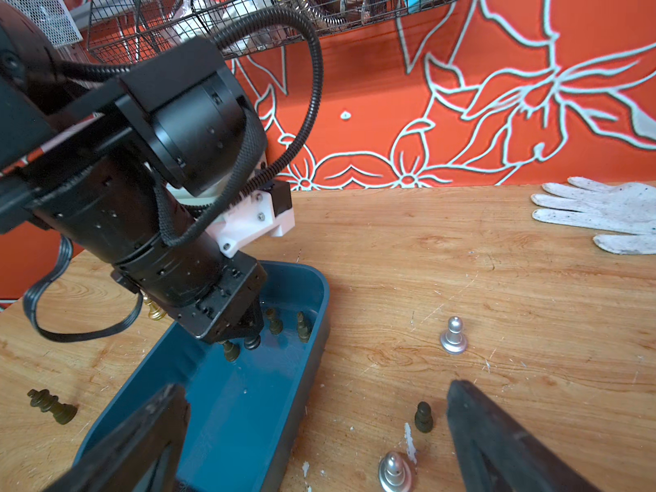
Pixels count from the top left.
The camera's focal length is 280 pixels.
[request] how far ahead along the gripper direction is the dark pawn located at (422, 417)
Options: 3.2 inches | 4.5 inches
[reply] 3.2 inches
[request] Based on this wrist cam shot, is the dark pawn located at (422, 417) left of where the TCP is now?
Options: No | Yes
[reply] No
